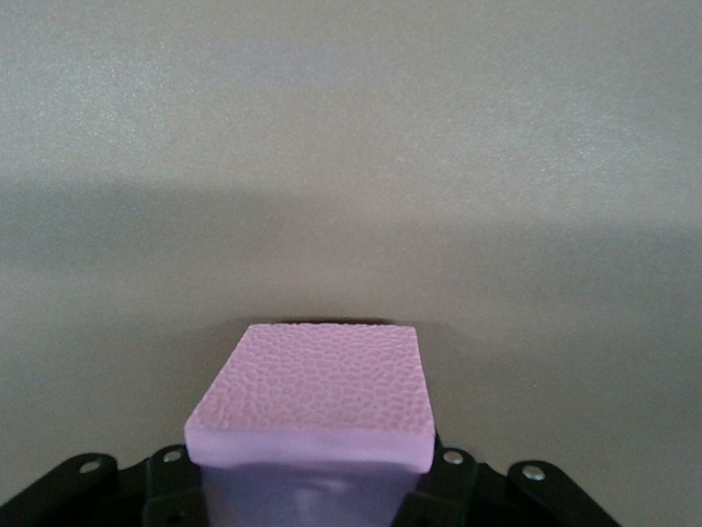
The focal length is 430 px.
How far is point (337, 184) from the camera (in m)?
0.153
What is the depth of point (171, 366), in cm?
16.7
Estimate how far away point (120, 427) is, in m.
0.173
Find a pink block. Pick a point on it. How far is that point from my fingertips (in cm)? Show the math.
Where the fingertips would meet: pixel (327, 429), depth ≈ 16.4 cm
Pink block: pixel (325, 394), depth ≈ 11.1 cm
Forward = object depth - fingertip depth = 11.1 - 16.4 = -5.3 cm
Right of the fingertips ≈ 0.3 cm
Down from the fingertips ≈ -2.9 cm
Distance = √(forward² + right² + down²) = √((-5.3)² + 0.3² + (-2.9)²) = 6.0 cm
